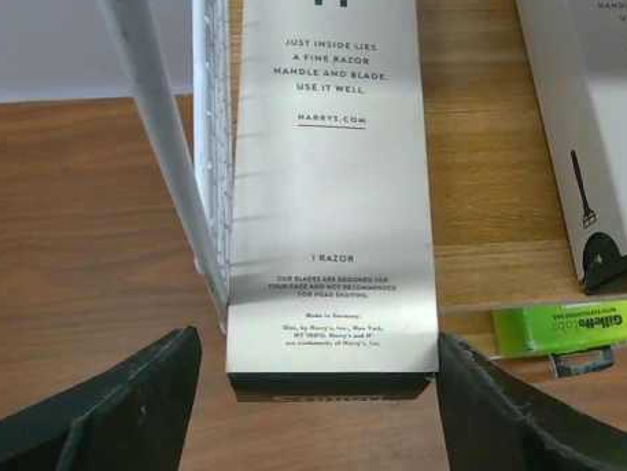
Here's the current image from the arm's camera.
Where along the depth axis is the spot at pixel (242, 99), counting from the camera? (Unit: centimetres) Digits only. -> 15.9
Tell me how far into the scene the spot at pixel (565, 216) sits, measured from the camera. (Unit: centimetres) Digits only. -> 18.5
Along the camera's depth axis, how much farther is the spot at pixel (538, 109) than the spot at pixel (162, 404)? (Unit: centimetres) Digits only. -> 8.5
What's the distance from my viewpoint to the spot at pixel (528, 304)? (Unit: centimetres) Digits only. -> 18.0
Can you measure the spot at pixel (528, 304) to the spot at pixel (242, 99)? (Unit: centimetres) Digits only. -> 11.7
